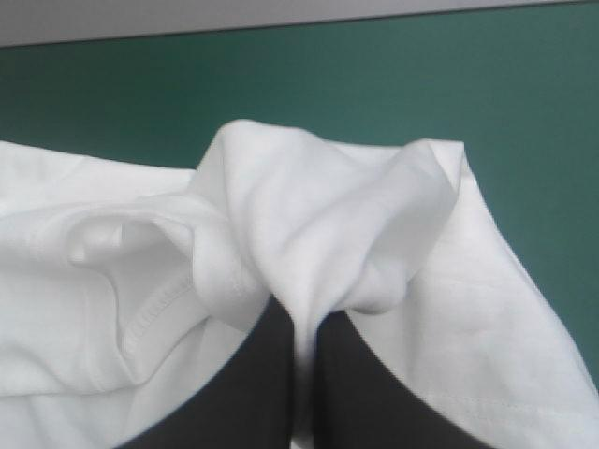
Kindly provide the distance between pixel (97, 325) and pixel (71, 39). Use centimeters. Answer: As the crow flies, pixel (97, 325) to pixel (71, 39) is 21.4cm.
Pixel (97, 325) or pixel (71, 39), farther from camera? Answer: Ranking pixel (97, 325) and pixel (71, 39) by depth, the farther comes out as pixel (71, 39).
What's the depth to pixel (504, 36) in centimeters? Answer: Along the camera's viewing axis, pixel (504, 36) is 26.6cm out.
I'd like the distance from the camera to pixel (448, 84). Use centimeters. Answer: As far as I can tell, pixel (448, 84) is 26.3cm from the camera.
